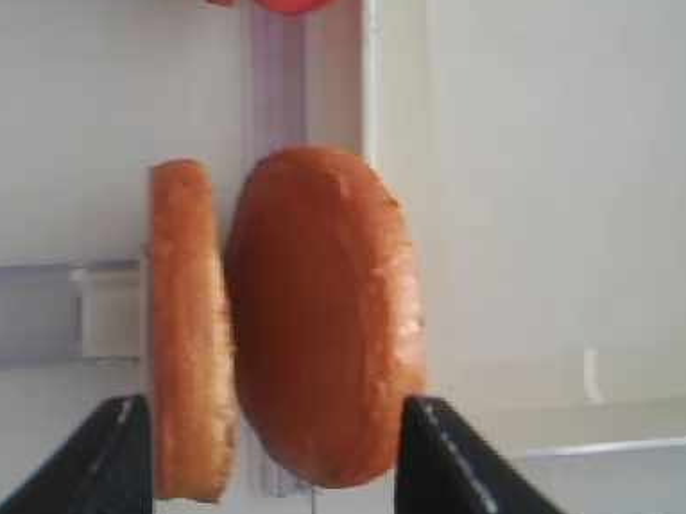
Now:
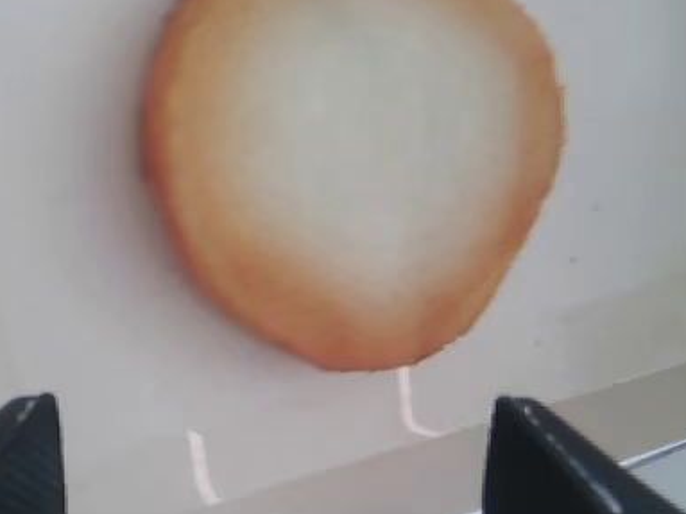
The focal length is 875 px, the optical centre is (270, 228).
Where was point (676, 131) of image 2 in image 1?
out of view
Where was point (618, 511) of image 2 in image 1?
on the gripper
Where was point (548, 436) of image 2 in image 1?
on the gripper
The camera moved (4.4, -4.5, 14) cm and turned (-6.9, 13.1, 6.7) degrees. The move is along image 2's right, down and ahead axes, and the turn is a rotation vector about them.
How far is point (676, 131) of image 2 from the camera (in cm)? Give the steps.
In image 1: out of view, so can't triangulate
Depth by eye: about 23.3 cm
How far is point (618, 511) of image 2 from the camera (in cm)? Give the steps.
In image 1: it moves with the camera, so can't triangulate
Depth by eye: about 8.6 cm
